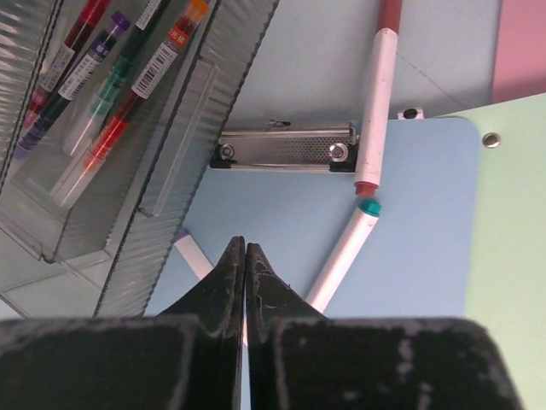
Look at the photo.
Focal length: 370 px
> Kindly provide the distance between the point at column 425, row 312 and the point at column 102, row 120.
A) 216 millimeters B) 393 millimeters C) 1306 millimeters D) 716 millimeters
A
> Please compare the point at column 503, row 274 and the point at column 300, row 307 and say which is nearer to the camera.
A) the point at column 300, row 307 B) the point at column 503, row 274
A
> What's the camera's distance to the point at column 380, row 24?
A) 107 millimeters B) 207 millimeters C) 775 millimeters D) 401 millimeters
B
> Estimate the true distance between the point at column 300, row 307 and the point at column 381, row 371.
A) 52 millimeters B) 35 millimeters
A
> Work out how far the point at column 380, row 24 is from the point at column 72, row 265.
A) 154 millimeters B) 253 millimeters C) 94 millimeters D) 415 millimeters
B
